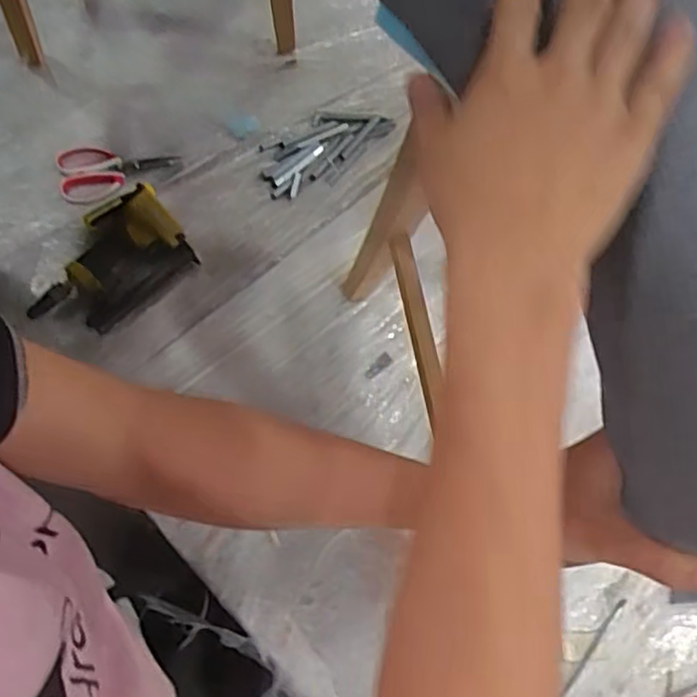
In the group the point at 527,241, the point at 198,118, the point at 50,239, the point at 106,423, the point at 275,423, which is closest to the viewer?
the point at 527,241

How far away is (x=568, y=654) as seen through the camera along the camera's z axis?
2.851ft

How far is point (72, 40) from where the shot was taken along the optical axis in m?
1.142

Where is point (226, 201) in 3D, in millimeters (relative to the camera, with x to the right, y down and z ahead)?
(-188, -226, 1040)

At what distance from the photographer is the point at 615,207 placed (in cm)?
29.9

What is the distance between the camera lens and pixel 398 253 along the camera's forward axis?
78.2 cm

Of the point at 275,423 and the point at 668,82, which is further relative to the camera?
the point at 275,423

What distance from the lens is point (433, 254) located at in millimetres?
1041

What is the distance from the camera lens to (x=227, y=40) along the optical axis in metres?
1.154

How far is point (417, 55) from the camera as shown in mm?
447

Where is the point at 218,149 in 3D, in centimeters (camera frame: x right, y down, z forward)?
(-20.4, -31.2, 106.2)

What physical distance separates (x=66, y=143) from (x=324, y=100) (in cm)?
41.2

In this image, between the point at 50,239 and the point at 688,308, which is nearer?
the point at 688,308

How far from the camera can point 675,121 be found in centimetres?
30.3

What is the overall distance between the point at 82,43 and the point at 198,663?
1.142m

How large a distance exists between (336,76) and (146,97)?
0.314 m

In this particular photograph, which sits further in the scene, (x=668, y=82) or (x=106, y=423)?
(x=106, y=423)

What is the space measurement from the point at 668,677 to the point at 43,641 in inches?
33.52

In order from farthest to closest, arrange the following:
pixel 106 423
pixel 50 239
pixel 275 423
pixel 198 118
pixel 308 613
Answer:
pixel 198 118
pixel 50 239
pixel 308 613
pixel 275 423
pixel 106 423

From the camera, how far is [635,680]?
86.8 centimetres

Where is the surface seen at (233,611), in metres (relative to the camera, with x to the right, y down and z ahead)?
(-0.145, 0.330, 0.849)

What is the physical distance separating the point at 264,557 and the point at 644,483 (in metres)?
0.625

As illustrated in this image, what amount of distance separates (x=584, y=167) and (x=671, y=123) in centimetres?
5.2
